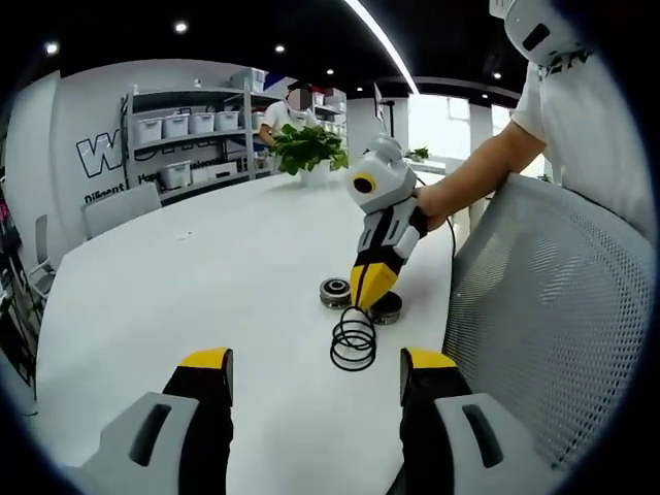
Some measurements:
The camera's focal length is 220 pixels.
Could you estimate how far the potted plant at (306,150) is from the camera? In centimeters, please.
I'd estimate 86.7 cm.
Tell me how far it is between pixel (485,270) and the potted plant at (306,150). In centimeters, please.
About 83.3 cm, straight-line.
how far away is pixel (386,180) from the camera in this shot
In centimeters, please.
Somewhere near 23.1 cm.
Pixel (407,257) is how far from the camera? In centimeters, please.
It's about 21.6 cm away.
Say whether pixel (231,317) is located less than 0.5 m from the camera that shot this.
Yes
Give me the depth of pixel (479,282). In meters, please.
0.261 m from the camera.
